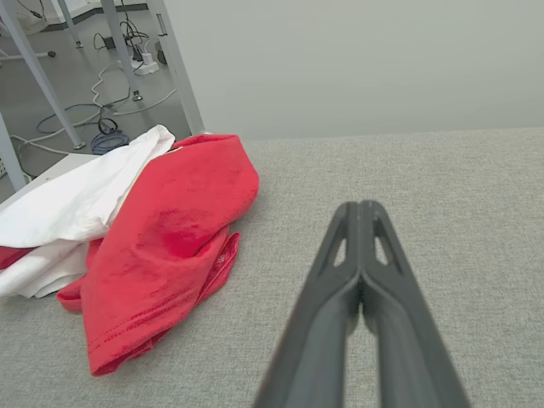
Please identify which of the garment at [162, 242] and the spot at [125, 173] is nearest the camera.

The garment at [162, 242] is in front.

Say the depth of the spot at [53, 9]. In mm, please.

Its depth is about 2699 millimetres.

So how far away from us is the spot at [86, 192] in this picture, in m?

I'd say 0.334 metres.

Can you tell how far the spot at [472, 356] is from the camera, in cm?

The depth is 21.9 centimetres.

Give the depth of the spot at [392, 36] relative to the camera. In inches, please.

23.0 inches or so.

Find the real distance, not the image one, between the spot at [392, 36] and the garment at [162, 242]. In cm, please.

Just about 48.2 centimetres.

